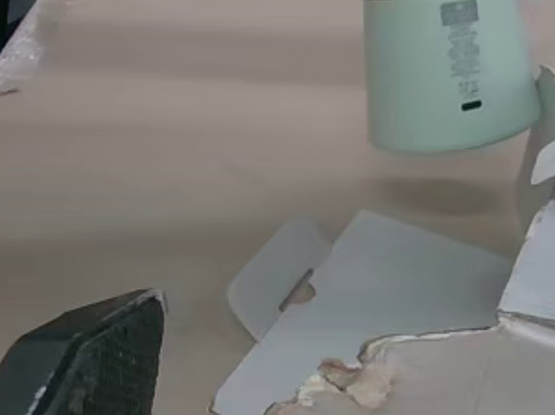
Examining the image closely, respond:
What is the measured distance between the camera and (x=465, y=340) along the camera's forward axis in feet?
0.535

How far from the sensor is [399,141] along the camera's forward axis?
308mm

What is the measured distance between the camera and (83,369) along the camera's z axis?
0.075 m

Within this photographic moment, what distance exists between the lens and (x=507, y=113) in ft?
0.964

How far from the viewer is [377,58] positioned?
31.1cm

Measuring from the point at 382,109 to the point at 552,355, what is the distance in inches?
6.90

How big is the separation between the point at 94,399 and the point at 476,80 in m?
0.246

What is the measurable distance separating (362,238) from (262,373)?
92mm

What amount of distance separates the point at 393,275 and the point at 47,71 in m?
0.268

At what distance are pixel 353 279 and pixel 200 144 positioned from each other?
13.1 centimetres

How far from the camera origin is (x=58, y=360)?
7.4cm

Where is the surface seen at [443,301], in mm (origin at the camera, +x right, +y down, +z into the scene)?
(68, 39, 288)

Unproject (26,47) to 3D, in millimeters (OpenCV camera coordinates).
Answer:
(-158, -101, 484)

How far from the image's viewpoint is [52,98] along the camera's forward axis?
42.8cm

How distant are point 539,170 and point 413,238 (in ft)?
0.378

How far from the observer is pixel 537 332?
15.8 cm

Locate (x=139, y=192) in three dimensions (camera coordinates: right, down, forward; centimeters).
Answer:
(-6.4, -0.6, 34.9)

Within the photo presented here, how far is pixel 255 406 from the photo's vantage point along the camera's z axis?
0.242m
